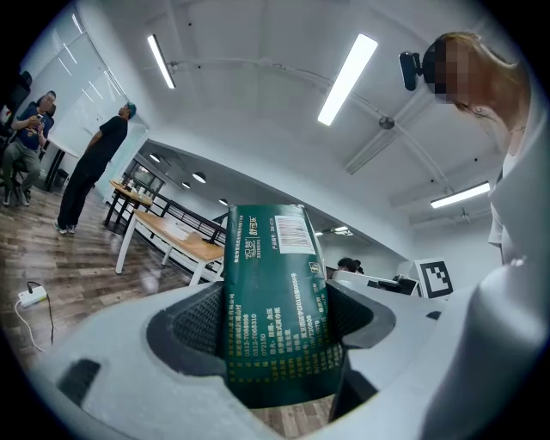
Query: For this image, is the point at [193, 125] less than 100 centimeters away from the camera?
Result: nope
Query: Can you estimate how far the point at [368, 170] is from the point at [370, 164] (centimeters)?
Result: Approximately 23.1 centimeters.
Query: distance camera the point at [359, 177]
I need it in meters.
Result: The point at [359, 177] sits about 2.745 meters away.
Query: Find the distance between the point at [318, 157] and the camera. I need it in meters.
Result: Depth: 2.737 meters.
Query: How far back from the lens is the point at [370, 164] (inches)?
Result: 97.8 inches or so.
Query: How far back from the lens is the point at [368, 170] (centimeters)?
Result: It's about 269.3 centimeters away.
